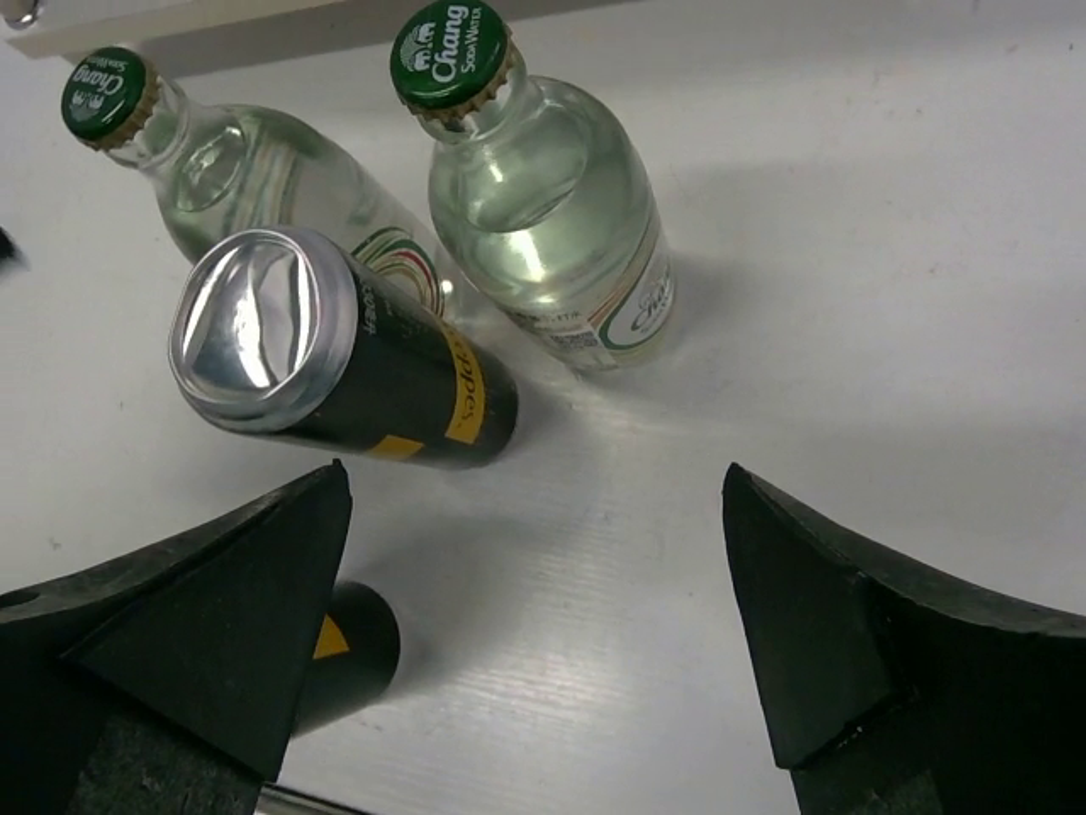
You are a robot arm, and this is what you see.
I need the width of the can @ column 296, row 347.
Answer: 5.2 cm.
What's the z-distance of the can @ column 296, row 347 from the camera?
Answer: 16.4 cm.
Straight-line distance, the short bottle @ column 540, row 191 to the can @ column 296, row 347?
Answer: 7.2 cm.
